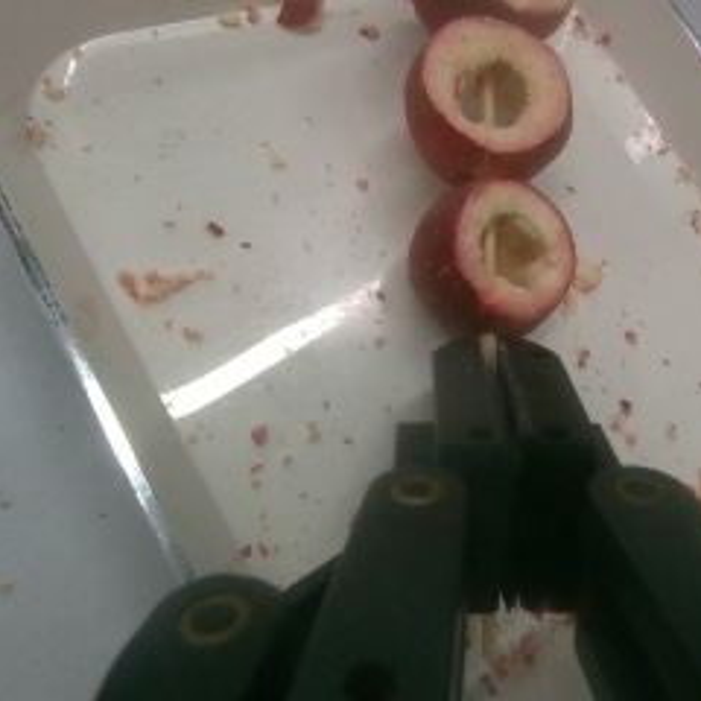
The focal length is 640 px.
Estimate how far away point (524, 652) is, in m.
0.105
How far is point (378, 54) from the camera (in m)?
0.135
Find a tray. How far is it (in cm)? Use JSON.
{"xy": [214, 185], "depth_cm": 11.2}
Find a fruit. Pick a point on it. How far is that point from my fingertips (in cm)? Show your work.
Where the fingertips would meet: at (480, 393), depth ≈ 11.4 cm
Fruit: at (480, 65), depth ≈ 9.9 cm
Ahead = object depth - fingertip depth = 9.9 - 11.4 = -1.5 cm
Right of the fingertips ≈ -0.1 cm
Down from the fingertips ≈ -5.2 cm
Distance = sqrt(ahead^2 + right^2 + down^2) = sqrt((-1.5)^2 + (-0.1)^2 + (-5.2)^2) = 5.4 cm
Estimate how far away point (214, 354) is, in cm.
10.3
